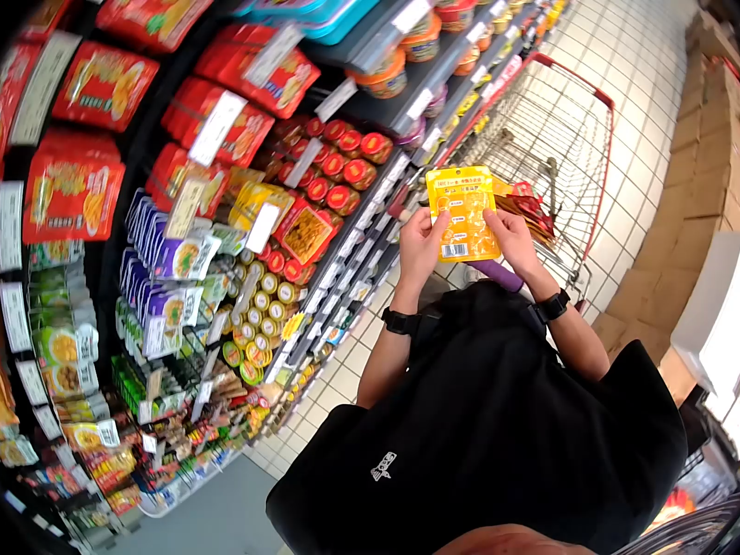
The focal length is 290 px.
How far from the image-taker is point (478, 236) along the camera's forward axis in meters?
0.453

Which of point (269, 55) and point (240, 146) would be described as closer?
point (269, 55)

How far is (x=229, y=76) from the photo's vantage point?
1.079 feet

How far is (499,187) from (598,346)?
2.506 ft

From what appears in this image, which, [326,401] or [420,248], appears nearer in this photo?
[420,248]

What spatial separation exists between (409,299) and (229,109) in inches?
15.74

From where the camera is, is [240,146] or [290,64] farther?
[240,146]

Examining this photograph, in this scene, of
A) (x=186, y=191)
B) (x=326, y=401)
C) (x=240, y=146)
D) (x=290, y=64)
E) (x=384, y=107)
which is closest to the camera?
(x=186, y=191)

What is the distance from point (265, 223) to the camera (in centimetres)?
53.2

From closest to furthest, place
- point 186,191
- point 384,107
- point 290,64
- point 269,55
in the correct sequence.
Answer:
1. point 269,55
2. point 186,191
3. point 290,64
4. point 384,107

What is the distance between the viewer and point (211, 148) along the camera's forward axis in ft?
1.025

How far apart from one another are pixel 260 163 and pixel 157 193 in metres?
0.426

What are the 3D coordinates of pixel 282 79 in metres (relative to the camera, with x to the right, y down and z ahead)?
(-0.155, -0.336, 0.386)

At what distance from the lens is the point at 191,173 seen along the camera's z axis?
43.9 centimetres

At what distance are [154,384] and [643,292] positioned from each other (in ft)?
6.813

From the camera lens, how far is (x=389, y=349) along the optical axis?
1.557ft

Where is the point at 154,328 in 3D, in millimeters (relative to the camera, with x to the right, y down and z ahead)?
(-397, 93, 407)

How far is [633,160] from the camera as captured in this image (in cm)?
116.2

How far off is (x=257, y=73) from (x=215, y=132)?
0.096 metres

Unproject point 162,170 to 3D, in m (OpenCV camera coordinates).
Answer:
(-0.378, -0.190, 0.389)

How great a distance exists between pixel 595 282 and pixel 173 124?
2000 millimetres

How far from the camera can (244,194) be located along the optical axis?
1.913ft

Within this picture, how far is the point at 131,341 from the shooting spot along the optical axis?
0.487 m
